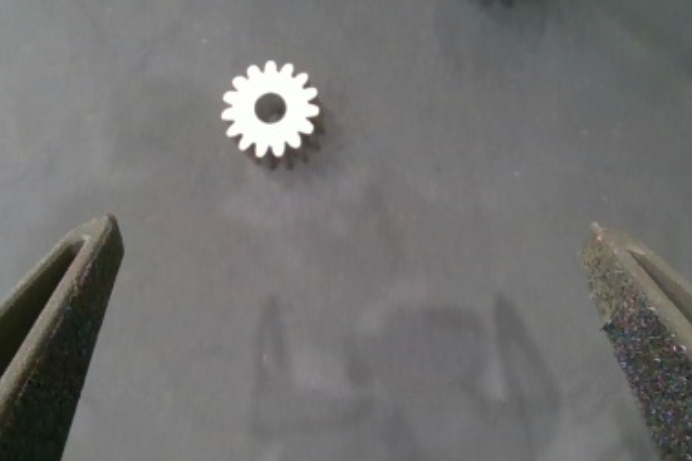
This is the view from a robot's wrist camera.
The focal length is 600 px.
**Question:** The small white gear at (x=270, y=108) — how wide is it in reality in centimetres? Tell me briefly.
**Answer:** To fit around the small white gear at (x=270, y=108), the fingers should spread 3.9 centimetres.

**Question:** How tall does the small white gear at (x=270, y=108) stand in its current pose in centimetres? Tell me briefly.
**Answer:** The small white gear at (x=270, y=108) stands 2.0 centimetres high.

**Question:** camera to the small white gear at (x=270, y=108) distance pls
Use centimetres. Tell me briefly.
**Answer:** Along the camera's viewing axis, the small white gear at (x=270, y=108) is 27.7 centimetres out.

